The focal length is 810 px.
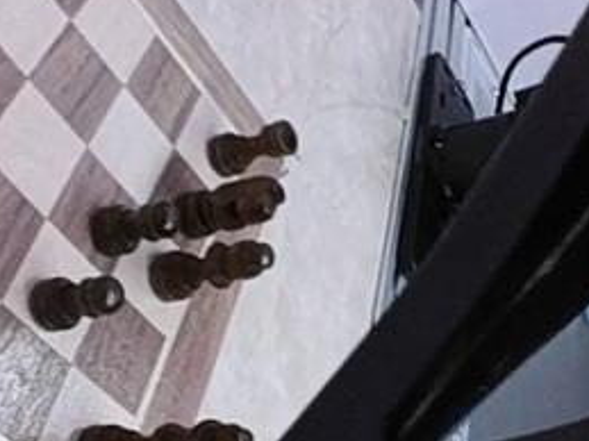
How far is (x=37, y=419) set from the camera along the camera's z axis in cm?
20.8

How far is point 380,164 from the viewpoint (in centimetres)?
48.6

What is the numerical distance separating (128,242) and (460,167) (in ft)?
1.045

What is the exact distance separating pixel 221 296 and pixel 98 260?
0.060 meters

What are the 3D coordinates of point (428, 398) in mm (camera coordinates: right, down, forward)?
(14, 19, 85)

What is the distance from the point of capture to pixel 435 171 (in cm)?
52.1

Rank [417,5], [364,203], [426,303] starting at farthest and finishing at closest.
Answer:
[417,5] > [364,203] > [426,303]

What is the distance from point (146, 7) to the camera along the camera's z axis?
0.284 metres

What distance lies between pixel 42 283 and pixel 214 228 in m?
0.072

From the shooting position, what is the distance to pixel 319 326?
38.9 centimetres

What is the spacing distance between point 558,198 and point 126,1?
221mm

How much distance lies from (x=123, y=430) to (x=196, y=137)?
0.119 m

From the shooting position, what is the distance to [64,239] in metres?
0.231

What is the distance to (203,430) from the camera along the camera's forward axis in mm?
198

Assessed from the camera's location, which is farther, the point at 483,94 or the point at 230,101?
the point at 483,94

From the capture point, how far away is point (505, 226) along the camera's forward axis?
8.4cm

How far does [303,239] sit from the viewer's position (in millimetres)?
392

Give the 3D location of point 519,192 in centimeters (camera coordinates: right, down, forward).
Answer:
(2.4, -0.3, 8.5)

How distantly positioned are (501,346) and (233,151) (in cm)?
21.2

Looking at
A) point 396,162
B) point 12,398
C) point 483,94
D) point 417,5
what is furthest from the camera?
point 483,94

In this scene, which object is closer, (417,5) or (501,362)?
(501,362)

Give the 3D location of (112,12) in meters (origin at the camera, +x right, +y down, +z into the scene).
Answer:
(-0.063, -0.072, 0.267)

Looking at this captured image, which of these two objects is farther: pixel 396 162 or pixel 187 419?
pixel 396 162
